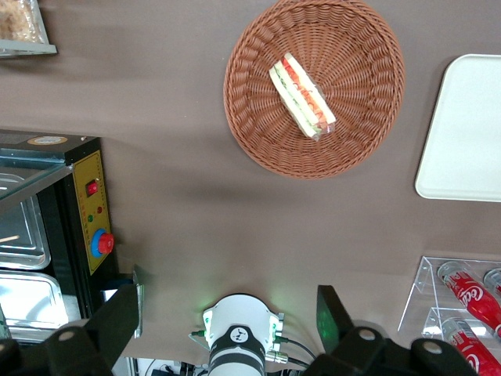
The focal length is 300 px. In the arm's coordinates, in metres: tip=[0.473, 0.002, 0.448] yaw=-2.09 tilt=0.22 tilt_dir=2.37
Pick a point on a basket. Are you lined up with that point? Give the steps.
Basket: pixel (258, 141)
Going straight down, the gripper lands at: (256, 135)
Error right in the picture ≈ 0.004 m
Error up in the picture ≈ -0.011 m
Picture right, in the arm's axes = (cos(yaw), sin(yaw)) = (cos(-2.09), sin(-2.09)) = (-0.496, -0.868)
Picture up, in the arm's axes = (-sin(yaw), cos(yaw)) = (0.868, -0.496)
Move = error right × picture right + error up × picture up = 0.004 × (-0.496, -0.868) + (-0.011) × (0.868, -0.496) = (-0.012, 0.002) m
New position = tip + move = (0.473, 0.002) + (-0.012, 0.002) = (0.461, 0.004) m
Distance to move = √((-0.012)² + 0.002²) = 0.012 m
Lined up (within 0.02 m)? 0.012 < 0.02, so yes
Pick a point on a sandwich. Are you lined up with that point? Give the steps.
Sandwich: pixel (301, 95)
Going straight down, the gripper lands at: (256, 135)
Error right in the picture ≈ 0.072 m
Error up in the picture ≈ 0.074 m
Picture right, in the arm's axes = (cos(yaw), sin(yaw)) = (cos(-2.09), sin(-2.09)) = (-0.496, -0.868)
Picture up, in the arm's axes = (-sin(yaw), cos(yaw)) = (0.868, -0.496)
Move = error right × picture right + error up × picture up = 0.072 × (-0.496, -0.868) + 0.074 × (0.868, -0.496) = (0.029, -0.099) m
New position = tip + move = (0.473, 0.002) + (0.029, -0.099) = (0.502, -0.097) m
Distance to move = √(0.029² + (-0.099)²) = 0.103 m
Lined up (within 0.02 m)? 0.103 ≥ 0.02, so no
